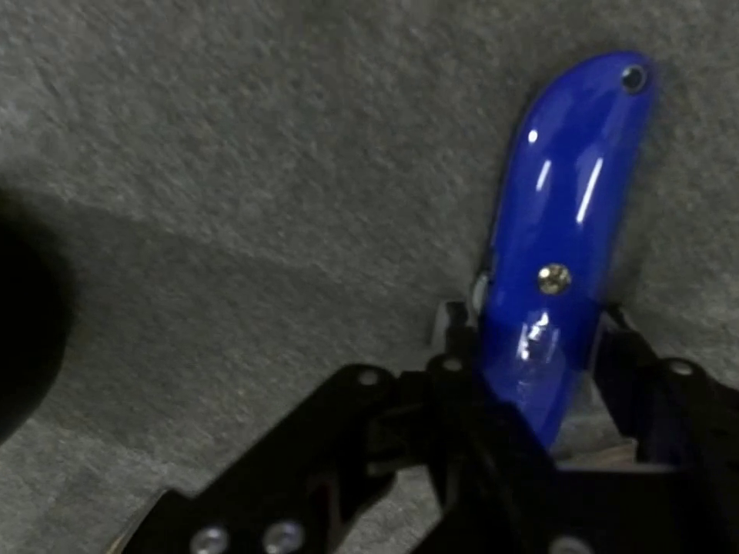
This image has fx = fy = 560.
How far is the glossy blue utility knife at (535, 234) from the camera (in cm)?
15.2
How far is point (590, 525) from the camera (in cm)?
7.4
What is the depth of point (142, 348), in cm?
18.2
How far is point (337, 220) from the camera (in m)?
0.16
